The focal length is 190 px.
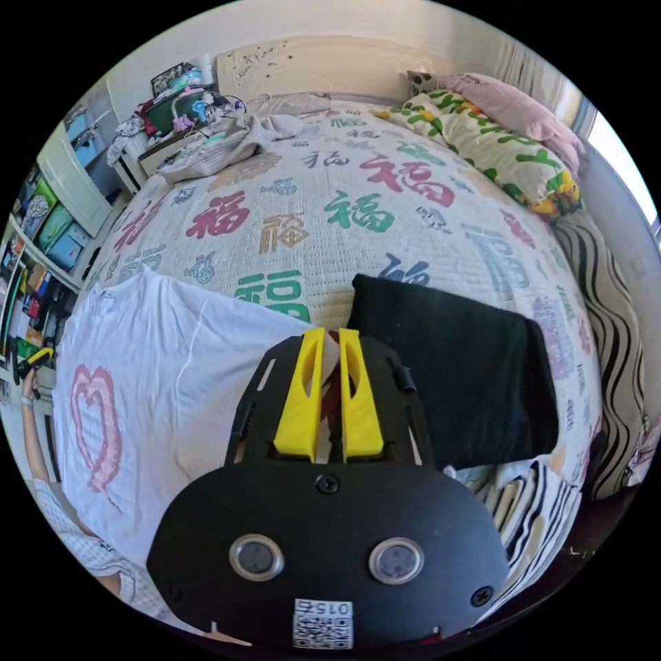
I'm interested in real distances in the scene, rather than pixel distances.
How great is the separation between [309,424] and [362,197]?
310 mm

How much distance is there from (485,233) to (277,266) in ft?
1.186

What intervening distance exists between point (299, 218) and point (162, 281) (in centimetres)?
21.1

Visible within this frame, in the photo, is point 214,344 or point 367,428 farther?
point 214,344

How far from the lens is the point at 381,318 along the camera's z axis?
0.162 m

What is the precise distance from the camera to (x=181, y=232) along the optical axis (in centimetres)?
24.4

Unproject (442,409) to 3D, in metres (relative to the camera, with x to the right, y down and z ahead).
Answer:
(0.093, 0.063, 0.139)

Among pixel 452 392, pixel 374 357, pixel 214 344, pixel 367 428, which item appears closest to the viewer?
pixel 367 428

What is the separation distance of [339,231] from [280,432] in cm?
23.5

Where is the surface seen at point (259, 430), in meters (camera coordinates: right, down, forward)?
(-0.026, 0.035, 0.062)

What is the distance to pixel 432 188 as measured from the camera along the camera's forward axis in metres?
0.281

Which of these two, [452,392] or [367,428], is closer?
[367,428]

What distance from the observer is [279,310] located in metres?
0.194

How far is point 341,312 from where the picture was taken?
0.194 meters

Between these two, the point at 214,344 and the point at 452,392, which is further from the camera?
the point at 214,344

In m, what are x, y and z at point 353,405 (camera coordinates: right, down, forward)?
(0.009, 0.028, 0.072)

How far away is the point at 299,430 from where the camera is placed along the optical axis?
63 mm

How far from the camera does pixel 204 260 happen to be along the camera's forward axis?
0.222 m

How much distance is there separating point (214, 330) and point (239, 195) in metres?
0.255

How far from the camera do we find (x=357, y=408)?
0.071m

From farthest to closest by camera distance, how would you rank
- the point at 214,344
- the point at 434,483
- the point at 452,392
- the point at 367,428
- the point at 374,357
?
the point at 214,344 > the point at 452,392 > the point at 374,357 > the point at 367,428 > the point at 434,483

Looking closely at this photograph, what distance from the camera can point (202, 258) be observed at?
223 mm

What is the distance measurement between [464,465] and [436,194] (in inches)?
16.33
